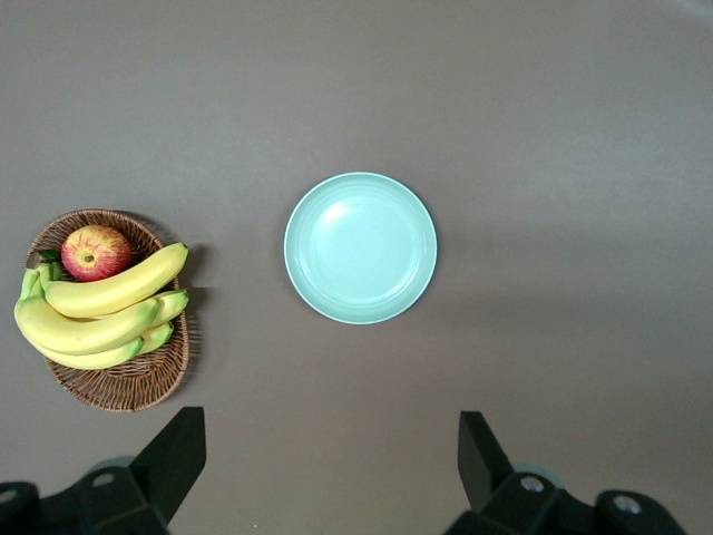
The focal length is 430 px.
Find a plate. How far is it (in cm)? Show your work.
Pixel: (360, 246)
Edges: (283, 247), (438, 247)
Size in pixels = 438 - 283 = 155 px
Real size ≈ 20.2 cm
Distance from the camera = focal length × real size / size in pixels = 430 × 20.2 / 155 = 56.0 cm
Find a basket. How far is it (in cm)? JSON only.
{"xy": [123, 390], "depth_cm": 61.0}
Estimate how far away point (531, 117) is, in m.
0.555
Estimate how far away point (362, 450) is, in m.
0.634
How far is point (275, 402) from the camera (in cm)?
62.4
